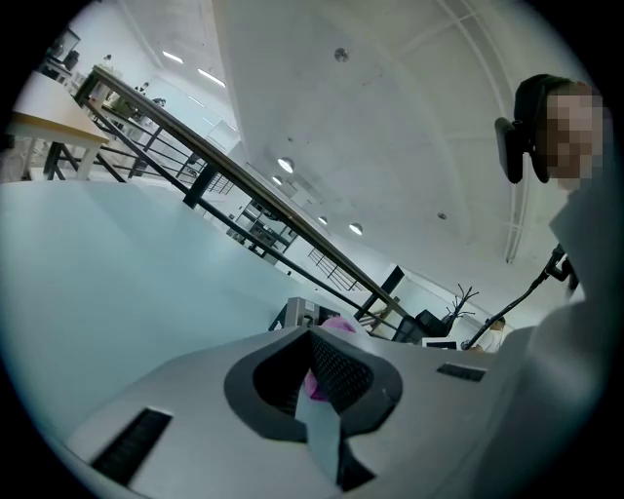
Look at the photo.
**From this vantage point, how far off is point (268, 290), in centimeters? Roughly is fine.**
Roughly 46 cm.

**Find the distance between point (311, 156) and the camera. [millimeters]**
Roughly 3730 mm.

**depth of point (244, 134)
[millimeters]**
Roughly 3080 mm.

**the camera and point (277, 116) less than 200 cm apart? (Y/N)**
N.

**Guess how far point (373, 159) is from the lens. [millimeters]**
Roughly 2773 mm.

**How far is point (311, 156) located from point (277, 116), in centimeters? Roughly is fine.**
Roughly 139 cm.

